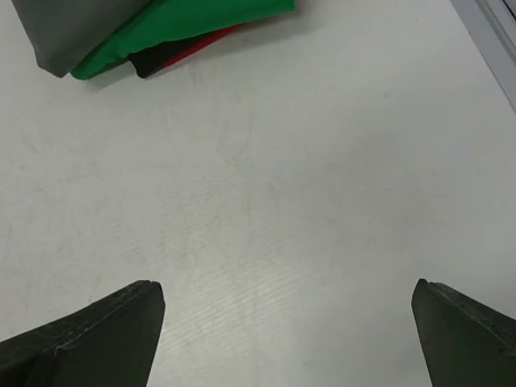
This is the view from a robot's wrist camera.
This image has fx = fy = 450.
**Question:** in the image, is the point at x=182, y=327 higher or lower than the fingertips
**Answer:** lower

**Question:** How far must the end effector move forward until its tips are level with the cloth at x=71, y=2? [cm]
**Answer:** 27.1 centimetres

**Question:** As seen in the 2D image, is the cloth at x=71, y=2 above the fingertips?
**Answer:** yes

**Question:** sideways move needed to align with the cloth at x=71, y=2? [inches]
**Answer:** left 6.5 inches

